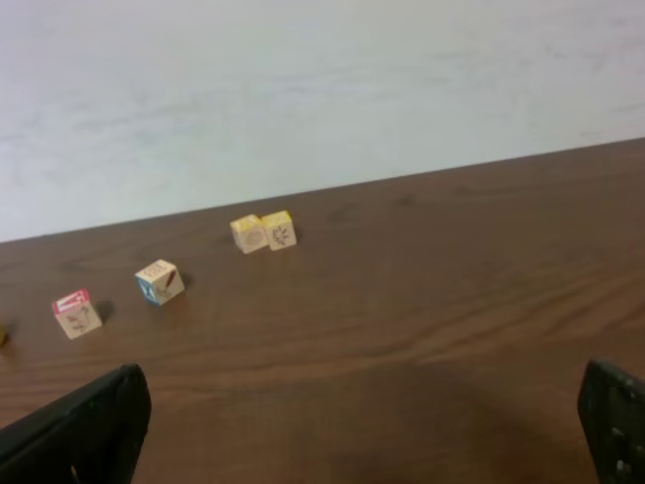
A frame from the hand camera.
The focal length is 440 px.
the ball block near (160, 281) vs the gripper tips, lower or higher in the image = higher
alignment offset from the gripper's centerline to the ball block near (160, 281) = 18.7 centimetres left; 13.7 centimetres down
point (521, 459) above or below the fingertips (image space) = below
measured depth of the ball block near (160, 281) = 41.4 centimetres
